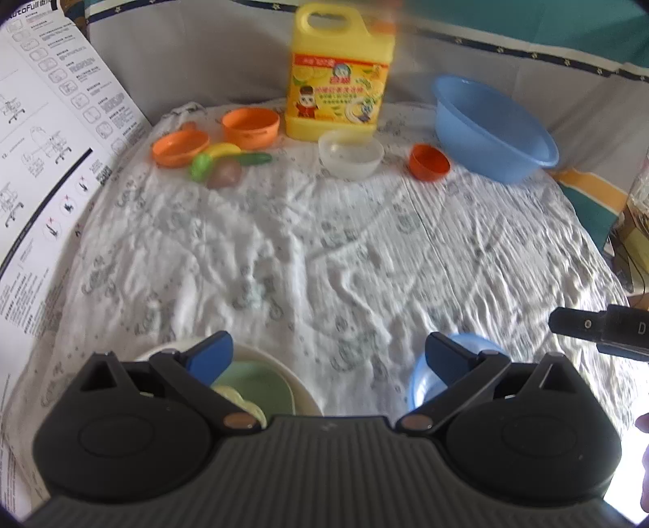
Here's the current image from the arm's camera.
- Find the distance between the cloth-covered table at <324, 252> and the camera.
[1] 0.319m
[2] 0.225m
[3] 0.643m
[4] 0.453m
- 1
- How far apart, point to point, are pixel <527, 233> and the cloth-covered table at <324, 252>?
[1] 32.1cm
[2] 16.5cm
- 1
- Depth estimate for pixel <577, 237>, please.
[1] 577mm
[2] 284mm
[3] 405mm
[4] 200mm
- 3
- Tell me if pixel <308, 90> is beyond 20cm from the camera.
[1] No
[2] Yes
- 2
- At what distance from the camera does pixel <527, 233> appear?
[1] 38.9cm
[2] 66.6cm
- 1
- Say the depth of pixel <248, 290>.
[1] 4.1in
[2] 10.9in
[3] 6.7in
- 2
